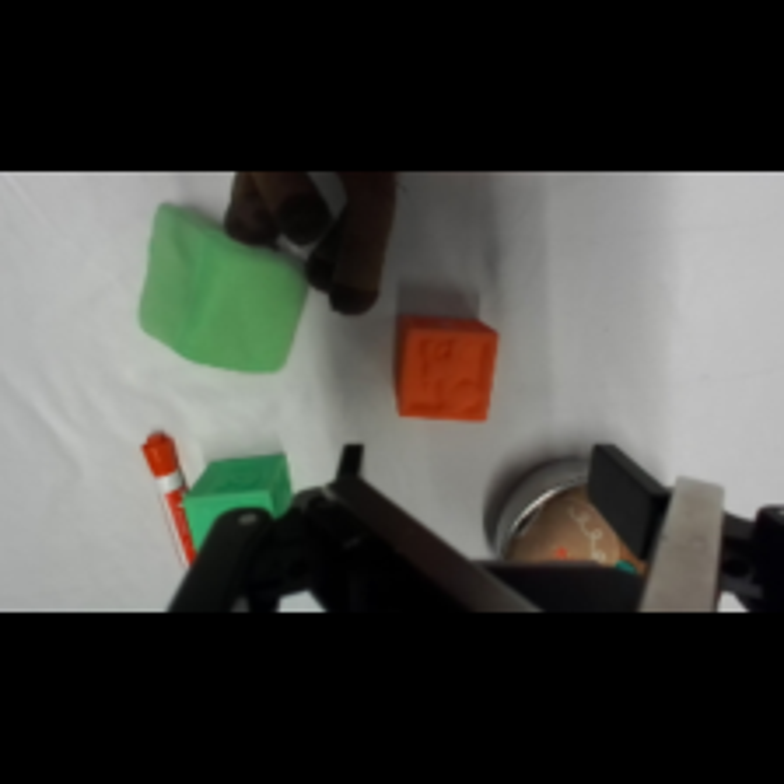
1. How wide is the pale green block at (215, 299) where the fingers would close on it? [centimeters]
9.0 cm
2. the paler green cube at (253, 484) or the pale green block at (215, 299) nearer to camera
the pale green block
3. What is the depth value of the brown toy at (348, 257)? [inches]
9.0 in
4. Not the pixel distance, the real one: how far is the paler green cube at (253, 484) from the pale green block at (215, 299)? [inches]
4.8 in
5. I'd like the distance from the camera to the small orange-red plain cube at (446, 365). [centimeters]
24.9 cm
